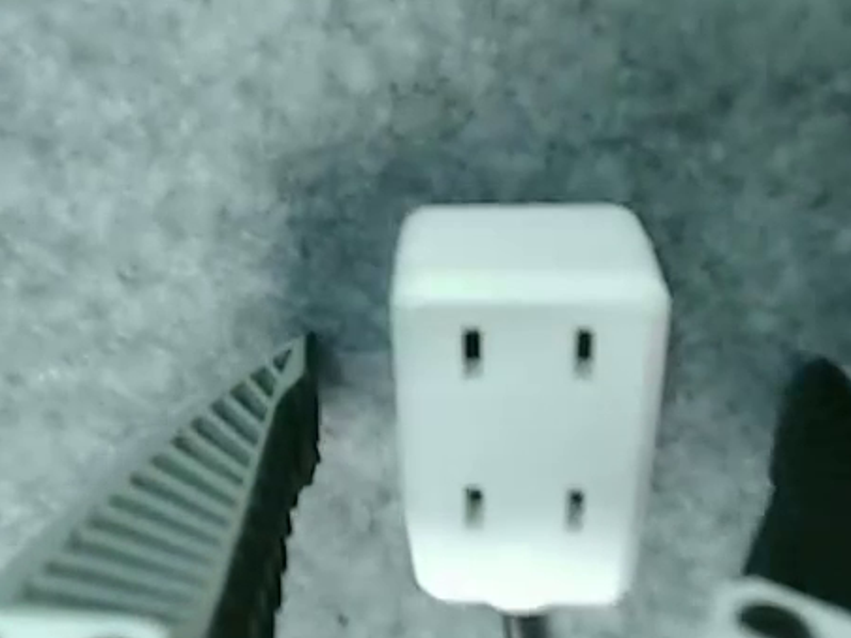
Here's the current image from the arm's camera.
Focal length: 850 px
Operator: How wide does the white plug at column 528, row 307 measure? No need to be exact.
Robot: 30 mm
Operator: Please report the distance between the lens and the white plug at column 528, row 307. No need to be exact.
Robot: 92 mm
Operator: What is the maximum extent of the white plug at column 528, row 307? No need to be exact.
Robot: 52 mm
